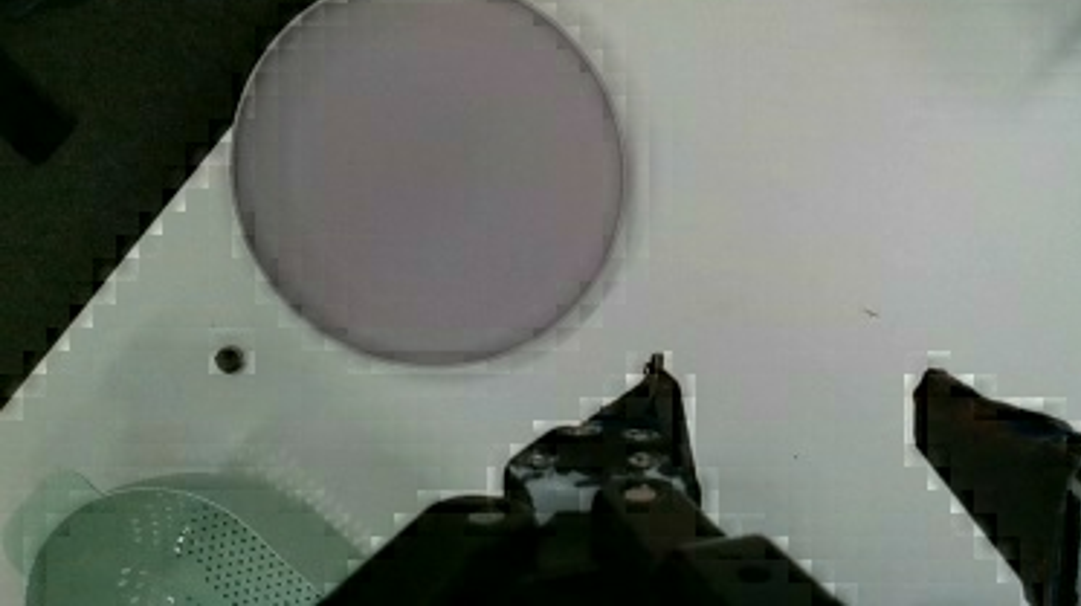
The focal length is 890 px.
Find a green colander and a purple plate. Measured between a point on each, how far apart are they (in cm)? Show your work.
Green colander: pixel (175, 549), depth ≈ 46.5 cm
Purple plate: pixel (427, 163), depth ≈ 48.7 cm
Difference across the image ≈ 23.9 cm
Depth difference = 48.7 - 46.5 = 2.2 cm
Straight-line distance = sqrt(difference across the image^2 + depth difference^2) = sqrt(23.9^2 + 2.2^2) = 24.0 cm
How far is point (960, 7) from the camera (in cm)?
51.3
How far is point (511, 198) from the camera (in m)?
0.491
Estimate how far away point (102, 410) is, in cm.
48.2
